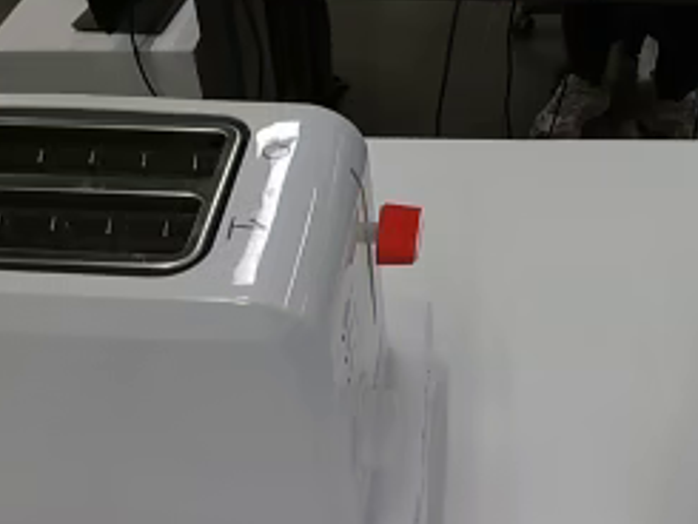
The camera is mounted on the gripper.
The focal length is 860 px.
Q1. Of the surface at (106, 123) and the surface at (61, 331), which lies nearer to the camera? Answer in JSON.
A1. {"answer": "surface at (61, 331)"}

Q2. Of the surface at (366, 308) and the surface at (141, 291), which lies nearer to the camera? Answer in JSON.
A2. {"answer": "surface at (141, 291)"}

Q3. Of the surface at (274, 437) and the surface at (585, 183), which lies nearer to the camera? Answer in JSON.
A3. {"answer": "surface at (274, 437)"}

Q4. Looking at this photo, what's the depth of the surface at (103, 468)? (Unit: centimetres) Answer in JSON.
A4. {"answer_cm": 39.0}

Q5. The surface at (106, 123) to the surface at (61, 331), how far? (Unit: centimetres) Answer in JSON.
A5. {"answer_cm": 12.2}

